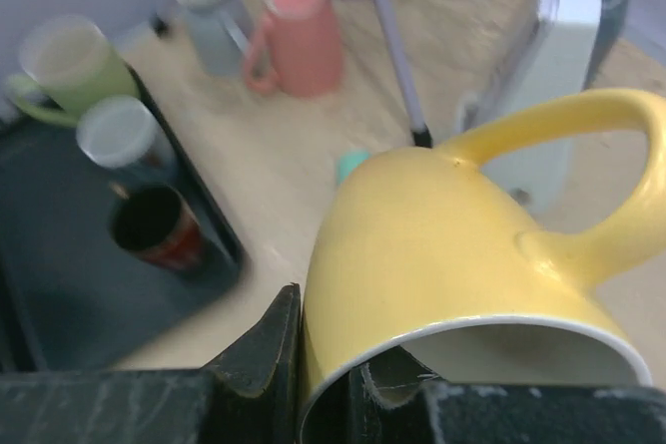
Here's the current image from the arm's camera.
From the camera's view, relative to the black tray at pixel (x=82, y=301), the pink mug at pixel (x=297, y=32) is on the right.
To place the brown mug at pixel (x=156, y=231) at the pink mug at pixel (x=297, y=32), the robot would have to move it horizontally to the right in the image.
Vertical direction in the photo, the pink mug at pixel (x=297, y=32) to the black tray at pixel (x=82, y=301): down.
Toward the black tray at pixel (x=82, y=301), the brown mug at pixel (x=156, y=231) must move in the image in this vertical direction: down.
